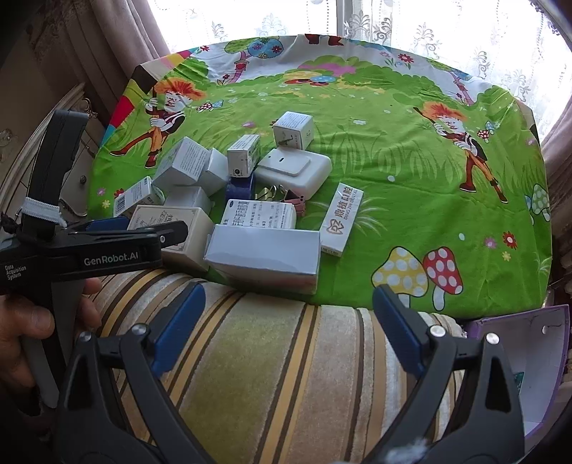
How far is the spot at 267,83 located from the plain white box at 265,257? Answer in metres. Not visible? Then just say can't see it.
0.427 meters
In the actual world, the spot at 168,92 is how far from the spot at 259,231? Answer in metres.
0.446 meters
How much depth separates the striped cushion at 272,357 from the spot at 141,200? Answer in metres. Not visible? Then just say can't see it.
0.111 meters
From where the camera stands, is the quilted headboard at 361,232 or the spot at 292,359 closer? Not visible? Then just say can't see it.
can't see it
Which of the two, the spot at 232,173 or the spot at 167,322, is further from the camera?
the spot at 232,173
